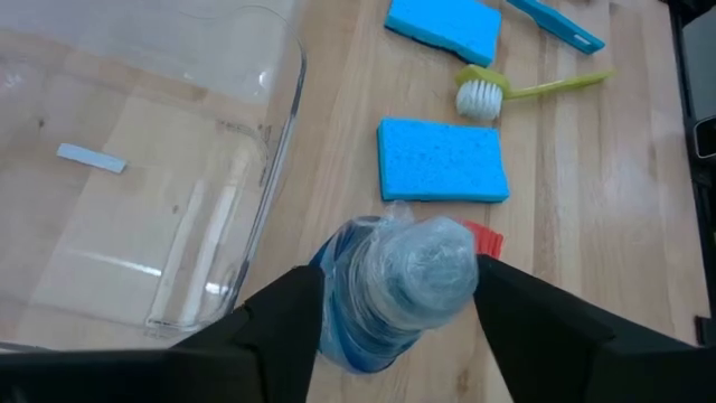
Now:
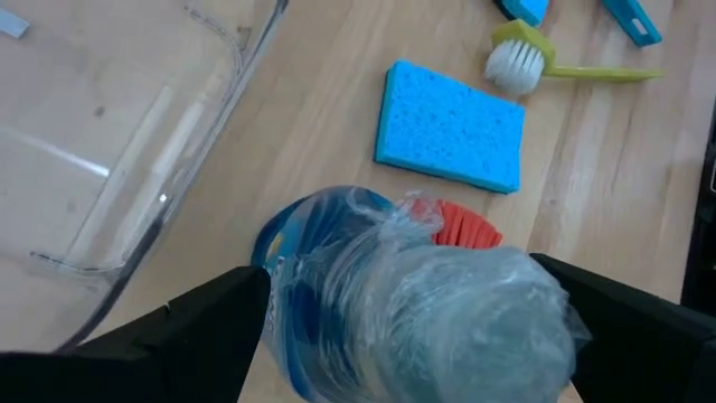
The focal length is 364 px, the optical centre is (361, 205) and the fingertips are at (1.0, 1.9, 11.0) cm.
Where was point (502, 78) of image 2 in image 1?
[472, 111]
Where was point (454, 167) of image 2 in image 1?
[448, 189]
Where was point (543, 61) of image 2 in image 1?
[500, 90]
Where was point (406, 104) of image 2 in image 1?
[397, 151]
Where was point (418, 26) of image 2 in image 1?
[395, 89]
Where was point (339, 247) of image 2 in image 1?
[354, 248]
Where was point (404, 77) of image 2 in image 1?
[390, 130]
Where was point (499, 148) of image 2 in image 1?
[483, 166]
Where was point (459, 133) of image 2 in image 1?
[446, 162]
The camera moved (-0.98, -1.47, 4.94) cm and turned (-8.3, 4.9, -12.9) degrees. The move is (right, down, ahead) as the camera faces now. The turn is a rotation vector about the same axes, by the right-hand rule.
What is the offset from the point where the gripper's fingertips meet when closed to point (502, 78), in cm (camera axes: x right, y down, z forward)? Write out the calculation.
In image 1: (472, 111)
Lens distortion: small
With the camera's turn undone = (472, 111) rotated by (8.3, -4.9, 12.9) degrees = (467, 81)
Parallax in x = 467 - 502 = -35 px
Pixels from centre = 467 - 361 = 106 px
Depth = (focal length * move right - pixels from centre * move ahead) / parallax = (364 * (-0.98) - 106 * 4.94) / (-35) = (-356.72 - 523.64) / (-35) = -880.36 / (-35) = 25.2 cm
Right of the camera: about 9.9 cm
Down from the camera: about -8.9 cm
From the fingertips = (right, down, depth) - fingertips = (9.9, -8.9, 25.2) - (1.0, 1.9, 11.0) = (8.9, -10.8, 14.2) cm
If I closed now, would that point be between the fingertips? no
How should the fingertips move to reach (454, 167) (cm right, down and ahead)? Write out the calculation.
In image 1: (448, 189)
Lens distortion: small
With the camera's turn undone = (448, 189) rotated by (8.3, -4.9, 12.9) degrees = (424, 153)
Parallax in x = 424 - 454 = -30 px
Pixels from centre = 424 - 361 = 63 px
Depth = (focal length * move right - pixels from centre * move ahead) / parallax = (364 * (-0.98) - 63 * 4.94) / (-30) = (-356.72 - 311.22) / (-30) = -667.94 / (-30) = 22.3 cm
Right of the camera = (x - centre x) * depth / focal length = (454 - 361) * 22.3 / 364 = 5.7 cm
Down from the camera = (y - centre y) * depth / focal length = (167 - 205) * 22.3 / 364 = -2.3 cm
From the fingertips = (right, down, depth) - fingertips = (5.7, -2.3, 22.3) - (1.0, 1.9, 11.0) = (4.7, -4.2, 11.3) cm
If I closed now, would that point be between the fingertips? no
